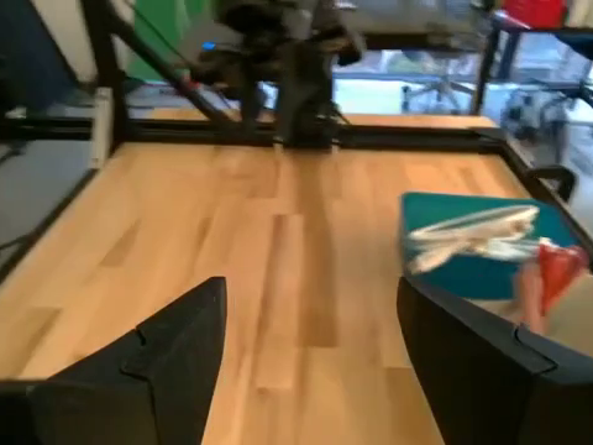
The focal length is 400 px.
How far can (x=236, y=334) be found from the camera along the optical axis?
0.415 meters

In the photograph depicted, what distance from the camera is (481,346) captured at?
0.071 meters

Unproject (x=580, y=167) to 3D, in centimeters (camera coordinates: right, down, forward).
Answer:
(172.3, -33.5, 248.7)

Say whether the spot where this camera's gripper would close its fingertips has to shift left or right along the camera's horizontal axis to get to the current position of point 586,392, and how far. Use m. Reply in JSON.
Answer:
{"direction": "right", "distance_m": 0.030}

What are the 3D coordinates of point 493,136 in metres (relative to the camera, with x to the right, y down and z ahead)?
(0.376, -0.164, 0.777)

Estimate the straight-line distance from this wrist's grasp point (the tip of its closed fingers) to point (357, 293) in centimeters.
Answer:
36.7

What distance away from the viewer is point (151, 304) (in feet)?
1.450

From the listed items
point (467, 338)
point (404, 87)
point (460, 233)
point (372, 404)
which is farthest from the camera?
point (404, 87)

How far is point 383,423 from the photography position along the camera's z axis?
1.128 feet

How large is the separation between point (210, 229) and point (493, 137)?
56.6 centimetres

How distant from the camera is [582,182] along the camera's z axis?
2341mm

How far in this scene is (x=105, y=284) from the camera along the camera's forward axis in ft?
1.522

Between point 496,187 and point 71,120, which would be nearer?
point 496,187

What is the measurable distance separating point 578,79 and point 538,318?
356.1 cm

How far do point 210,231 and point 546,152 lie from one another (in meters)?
2.190

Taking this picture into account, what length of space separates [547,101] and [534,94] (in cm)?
12.3

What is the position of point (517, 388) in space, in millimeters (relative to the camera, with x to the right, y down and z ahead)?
(34, 26, 63)

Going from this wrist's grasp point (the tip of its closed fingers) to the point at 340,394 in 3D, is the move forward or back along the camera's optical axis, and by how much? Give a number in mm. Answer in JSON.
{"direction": "forward", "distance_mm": 255}

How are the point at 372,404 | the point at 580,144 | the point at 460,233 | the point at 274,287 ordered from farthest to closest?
the point at 580,144, the point at 274,287, the point at 460,233, the point at 372,404

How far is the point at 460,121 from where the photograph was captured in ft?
2.845

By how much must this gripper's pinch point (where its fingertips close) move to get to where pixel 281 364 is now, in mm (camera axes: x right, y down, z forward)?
(-22, 119, 279)

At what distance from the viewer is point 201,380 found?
8.2 cm

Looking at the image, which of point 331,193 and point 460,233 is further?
point 331,193

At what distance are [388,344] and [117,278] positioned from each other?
0.320 metres

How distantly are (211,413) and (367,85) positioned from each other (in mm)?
3487

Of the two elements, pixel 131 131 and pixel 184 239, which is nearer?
pixel 184 239

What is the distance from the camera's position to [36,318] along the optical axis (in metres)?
0.421
